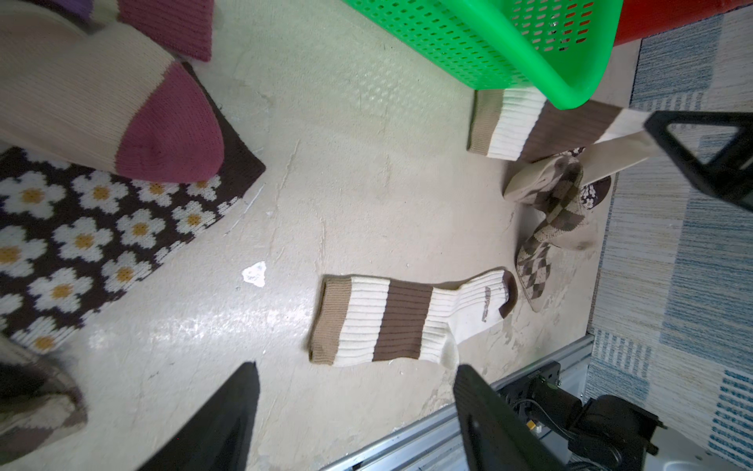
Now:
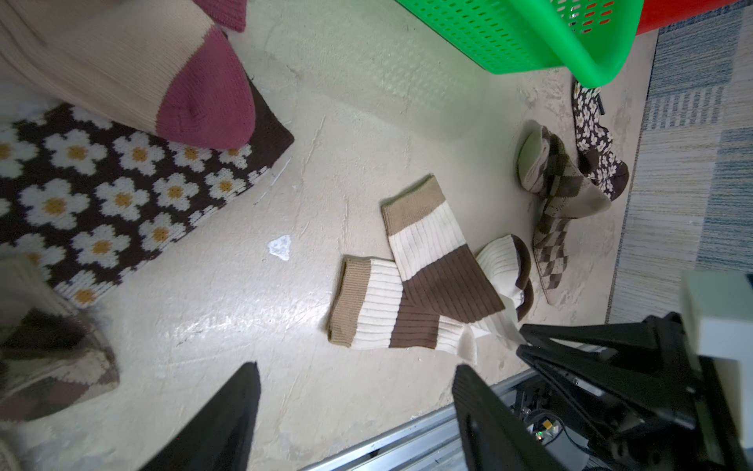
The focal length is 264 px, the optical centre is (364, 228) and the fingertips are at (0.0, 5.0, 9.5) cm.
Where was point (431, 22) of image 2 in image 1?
[408, 41]
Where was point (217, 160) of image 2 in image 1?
[185, 193]
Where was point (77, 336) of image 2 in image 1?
[39, 382]
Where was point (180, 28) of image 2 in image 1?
[137, 68]
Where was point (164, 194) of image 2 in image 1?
[129, 232]
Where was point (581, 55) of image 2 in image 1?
[550, 78]
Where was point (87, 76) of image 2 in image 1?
[38, 121]
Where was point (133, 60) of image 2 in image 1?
[87, 102]
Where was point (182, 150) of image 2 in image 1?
[146, 185]
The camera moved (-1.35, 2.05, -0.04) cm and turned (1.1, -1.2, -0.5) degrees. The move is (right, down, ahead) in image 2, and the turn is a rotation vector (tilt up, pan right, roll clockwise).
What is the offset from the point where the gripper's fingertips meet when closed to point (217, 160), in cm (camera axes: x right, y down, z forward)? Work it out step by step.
Match in image 1: (185, 193)
Lens distortion: small
Without the rotation = (185, 193) rotated by (-1.1, 1.2, 0.5) degrees = (194, 197)
Disparity in y = 197 - 160 = 37 px
Pixels from centre = 197 - 228 = -31 px
Depth = (focal length × move down - pixels from centre × move ahead) / disparity = (264 × 2.05 - (-31) × (-0.04)) / 37 = (541.2 - 1.24) / 37 = 539.96 / 37 = 14.6 cm
Right of the camera ≈ -8.1 cm
Down from the camera ≈ -3.5 cm
From the fingertips = (right, down, depth) - fingertips = (-8.1, -3.5, 14.6) - (0.0, 5.0, 9.5) = (-8.1, -8.5, 5.1) cm
Is that point where the fingertips would close? no
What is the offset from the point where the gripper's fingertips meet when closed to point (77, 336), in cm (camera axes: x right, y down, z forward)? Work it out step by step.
Match in image 1: (39, 382)
Lens distortion: small
Without the rotation = (39, 382) rotated by (-1.1, 1.2, 0.5) degrees = (48, 382)
Disparity in y = 382 - 336 = 46 px
Pixels from centre = 382 - 228 = 154 px
Depth = (focal length × move down - pixels from centre × move ahead) / disparity = (264 × 2.05 - 154 × (-0.04)) / 46 = (541.2 - (-6.16)) / 46 = 547.36 / 46 = 11.9 cm
Right of the camera ≈ -13.0 cm
Down from the camera ≈ 4.6 cm
From the fingertips = (right, down, depth) - fingertips = (-13.0, 4.6, 11.9) - (0.0, 5.0, 9.5) = (-13.0, -0.4, 2.4) cm
Is that point where the fingertips would close? no
